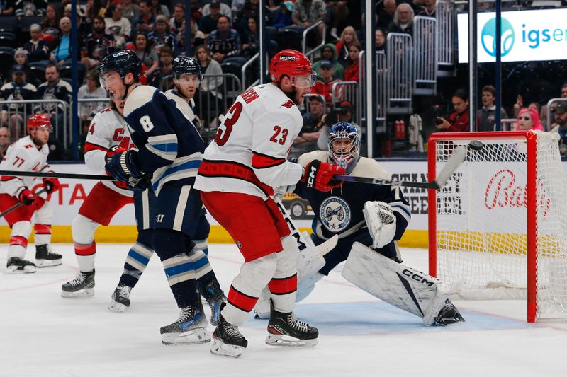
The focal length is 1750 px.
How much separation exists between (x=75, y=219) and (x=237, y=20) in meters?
10.5

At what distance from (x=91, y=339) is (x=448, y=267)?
3.09 m

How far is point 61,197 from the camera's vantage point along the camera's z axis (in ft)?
49.2

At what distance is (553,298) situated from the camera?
25.7 feet

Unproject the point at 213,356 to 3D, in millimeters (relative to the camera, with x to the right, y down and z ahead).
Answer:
(-249, 600, 6234)

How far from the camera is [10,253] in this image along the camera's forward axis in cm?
1127

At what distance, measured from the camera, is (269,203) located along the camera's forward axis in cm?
637

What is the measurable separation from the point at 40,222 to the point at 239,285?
5.98 metres

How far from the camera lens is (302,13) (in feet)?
62.6

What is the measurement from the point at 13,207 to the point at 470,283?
11.0 feet

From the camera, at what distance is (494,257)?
9727 millimetres

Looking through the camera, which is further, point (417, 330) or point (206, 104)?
point (206, 104)

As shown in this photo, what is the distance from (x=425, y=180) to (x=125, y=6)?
7993mm

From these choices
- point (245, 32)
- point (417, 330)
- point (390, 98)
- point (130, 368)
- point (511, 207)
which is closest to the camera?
point (130, 368)

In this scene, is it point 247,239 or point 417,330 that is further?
point 417,330

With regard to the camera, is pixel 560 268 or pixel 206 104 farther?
pixel 206 104

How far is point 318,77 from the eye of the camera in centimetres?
1733

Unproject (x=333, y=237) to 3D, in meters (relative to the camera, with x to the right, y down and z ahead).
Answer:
(0.21, 0.21, 7.50)

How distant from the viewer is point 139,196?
7449 millimetres

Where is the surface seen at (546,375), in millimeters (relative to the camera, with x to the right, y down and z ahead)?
(843, 601, 5590)

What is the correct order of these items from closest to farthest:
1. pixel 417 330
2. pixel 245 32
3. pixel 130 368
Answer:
pixel 130 368, pixel 417 330, pixel 245 32

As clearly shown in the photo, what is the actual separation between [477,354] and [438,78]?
10671mm

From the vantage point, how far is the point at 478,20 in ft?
53.6
